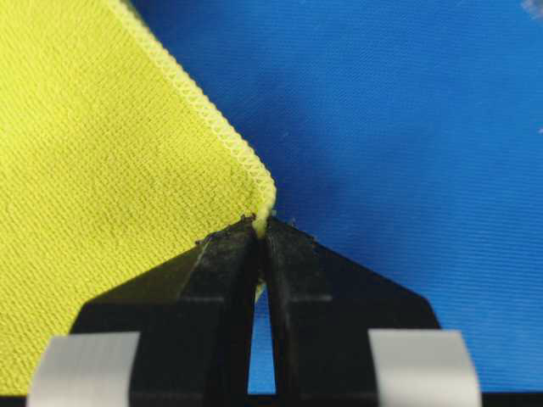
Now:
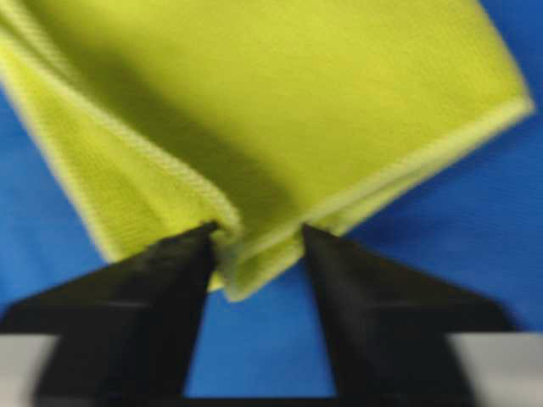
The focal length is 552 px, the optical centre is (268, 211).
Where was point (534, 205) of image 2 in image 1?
out of view
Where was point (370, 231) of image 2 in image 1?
out of view
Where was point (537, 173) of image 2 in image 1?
out of view
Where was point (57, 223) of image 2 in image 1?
out of view
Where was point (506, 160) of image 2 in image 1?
out of view
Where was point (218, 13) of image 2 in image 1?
out of view
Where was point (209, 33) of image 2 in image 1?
out of view
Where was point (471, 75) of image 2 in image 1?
out of view
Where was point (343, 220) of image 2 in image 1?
out of view
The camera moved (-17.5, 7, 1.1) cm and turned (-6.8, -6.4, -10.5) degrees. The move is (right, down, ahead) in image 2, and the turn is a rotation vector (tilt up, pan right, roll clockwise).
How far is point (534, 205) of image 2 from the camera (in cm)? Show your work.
Match in image 1: out of view, so can't triangulate
Estimated depth ≈ 19.5 cm
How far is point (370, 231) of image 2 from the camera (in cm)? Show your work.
Match in image 1: out of view, so can't triangulate
Estimated depth ≈ 20.2 cm
